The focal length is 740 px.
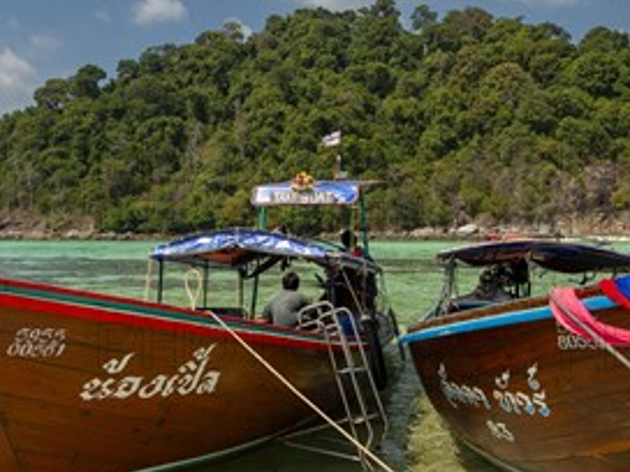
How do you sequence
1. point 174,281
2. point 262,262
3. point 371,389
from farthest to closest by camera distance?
point 174,281 > point 262,262 > point 371,389

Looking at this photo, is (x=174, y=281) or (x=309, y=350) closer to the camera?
(x=309, y=350)

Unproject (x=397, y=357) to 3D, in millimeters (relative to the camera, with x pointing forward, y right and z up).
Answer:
(12384, 1385, -2043)

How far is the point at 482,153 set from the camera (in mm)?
69685

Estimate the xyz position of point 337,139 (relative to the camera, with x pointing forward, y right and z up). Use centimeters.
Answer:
(1124, 34, 147)

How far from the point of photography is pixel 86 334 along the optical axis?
188 inches

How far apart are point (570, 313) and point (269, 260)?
568cm

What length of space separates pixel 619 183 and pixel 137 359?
2626 inches

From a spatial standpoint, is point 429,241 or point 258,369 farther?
point 429,241

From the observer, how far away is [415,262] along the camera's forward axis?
3687 centimetres

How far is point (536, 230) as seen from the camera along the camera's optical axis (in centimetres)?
6273

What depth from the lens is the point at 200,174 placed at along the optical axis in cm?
7669

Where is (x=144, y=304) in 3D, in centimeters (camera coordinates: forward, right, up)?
(508, -117, -47)

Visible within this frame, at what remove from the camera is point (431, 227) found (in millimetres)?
67925

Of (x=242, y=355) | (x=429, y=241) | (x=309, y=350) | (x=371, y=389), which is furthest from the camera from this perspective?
(x=429, y=241)

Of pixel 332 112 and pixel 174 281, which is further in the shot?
pixel 332 112

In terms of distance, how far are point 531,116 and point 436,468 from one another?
220 ft

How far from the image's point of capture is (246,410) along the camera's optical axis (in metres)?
6.35

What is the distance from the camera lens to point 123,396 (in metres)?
5.13

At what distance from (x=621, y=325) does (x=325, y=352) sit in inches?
148

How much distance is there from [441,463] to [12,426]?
15.1ft

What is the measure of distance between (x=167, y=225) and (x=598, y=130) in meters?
42.8

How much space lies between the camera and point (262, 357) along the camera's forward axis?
246 inches
